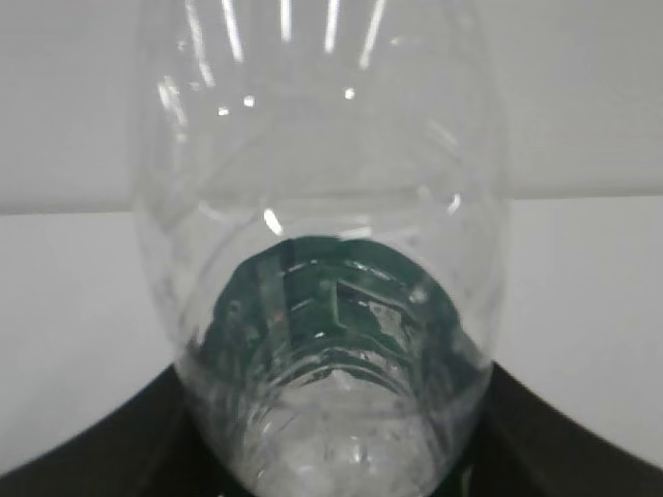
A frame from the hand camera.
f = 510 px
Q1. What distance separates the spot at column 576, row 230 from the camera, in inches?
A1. 16.0 in

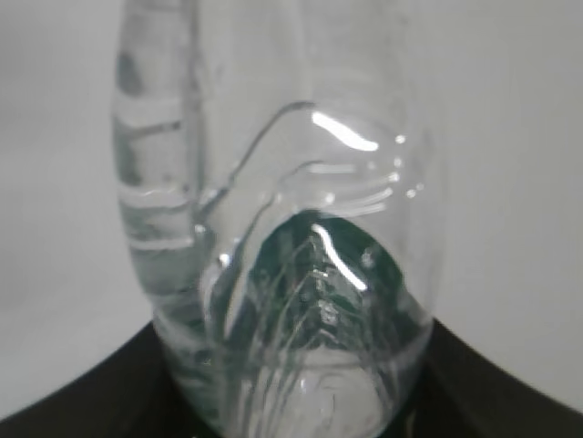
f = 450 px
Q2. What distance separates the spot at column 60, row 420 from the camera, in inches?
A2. 2.4 in

